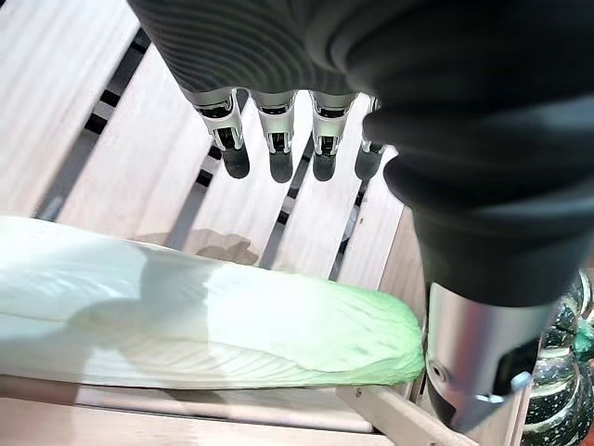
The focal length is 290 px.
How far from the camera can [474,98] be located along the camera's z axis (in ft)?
0.14

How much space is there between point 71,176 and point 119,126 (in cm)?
4.2

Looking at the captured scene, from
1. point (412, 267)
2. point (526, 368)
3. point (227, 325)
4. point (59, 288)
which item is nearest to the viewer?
point (526, 368)

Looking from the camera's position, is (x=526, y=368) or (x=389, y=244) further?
(x=389, y=244)

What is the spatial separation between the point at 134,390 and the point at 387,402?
16.8 centimetres

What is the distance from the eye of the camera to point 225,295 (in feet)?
0.49

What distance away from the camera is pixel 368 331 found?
0.644 ft

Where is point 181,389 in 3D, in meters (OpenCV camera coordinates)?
(-0.057, 0.070, 0.138)

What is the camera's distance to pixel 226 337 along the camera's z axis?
0.14m

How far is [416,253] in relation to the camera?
28.7 centimetres

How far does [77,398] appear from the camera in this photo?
10.9 centimetres

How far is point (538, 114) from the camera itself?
0.04 m

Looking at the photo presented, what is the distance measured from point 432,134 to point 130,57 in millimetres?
219

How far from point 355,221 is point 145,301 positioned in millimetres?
202

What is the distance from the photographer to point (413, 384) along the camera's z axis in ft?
0.75

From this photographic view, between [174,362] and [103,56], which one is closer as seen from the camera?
[174,362]

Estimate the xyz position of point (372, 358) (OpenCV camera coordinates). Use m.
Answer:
(0.046, 0.077, 0.191)

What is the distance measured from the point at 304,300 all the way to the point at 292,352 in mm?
32

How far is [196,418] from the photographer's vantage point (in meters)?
0.13

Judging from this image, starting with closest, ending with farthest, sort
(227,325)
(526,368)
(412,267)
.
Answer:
(526,368), (227,325), (412,267)

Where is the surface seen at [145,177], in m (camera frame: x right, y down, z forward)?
(-0.105, -0.042, 0.193)

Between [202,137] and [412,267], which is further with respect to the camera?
[412,267]
